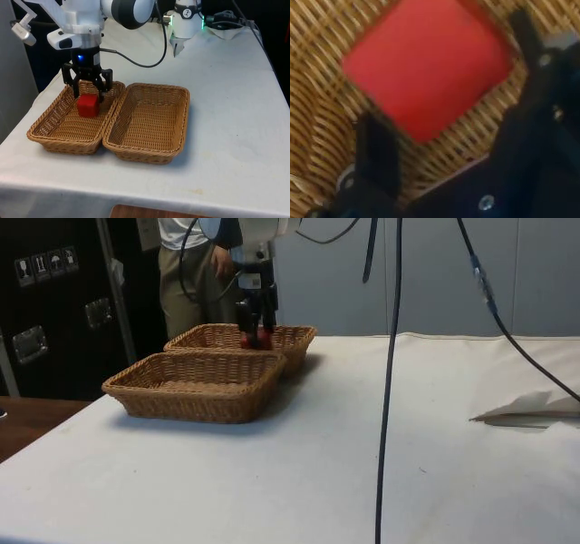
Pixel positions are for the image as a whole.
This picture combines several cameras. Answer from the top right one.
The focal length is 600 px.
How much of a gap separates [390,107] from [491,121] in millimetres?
89

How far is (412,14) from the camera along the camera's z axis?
241 mm

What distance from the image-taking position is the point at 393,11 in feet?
0.799

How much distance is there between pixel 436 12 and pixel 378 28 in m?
0.024

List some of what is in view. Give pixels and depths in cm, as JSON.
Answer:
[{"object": "cube", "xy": [428, 54], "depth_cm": 24.8}]

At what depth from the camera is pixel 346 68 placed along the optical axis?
250 mm

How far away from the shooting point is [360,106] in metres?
0.319

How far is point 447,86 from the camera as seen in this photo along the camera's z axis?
25.6 centimetres

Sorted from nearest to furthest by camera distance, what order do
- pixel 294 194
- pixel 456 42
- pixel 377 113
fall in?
pixel 456 42 → pixel 294 194 → pixel 377 113

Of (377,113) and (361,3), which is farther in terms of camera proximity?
(377,113)

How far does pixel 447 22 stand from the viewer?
244 millimetres

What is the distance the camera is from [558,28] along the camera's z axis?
311mm

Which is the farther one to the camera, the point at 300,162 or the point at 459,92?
the point at 300,162

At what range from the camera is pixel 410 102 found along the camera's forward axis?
257 mm

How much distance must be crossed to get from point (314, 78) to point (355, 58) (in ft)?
0.218

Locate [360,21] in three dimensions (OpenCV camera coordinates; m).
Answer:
(-0.036, -0.042, 0.295)

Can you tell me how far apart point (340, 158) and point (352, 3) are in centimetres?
7.6

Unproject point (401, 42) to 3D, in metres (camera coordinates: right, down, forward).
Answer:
(-0.014, -0.026, 0.246)
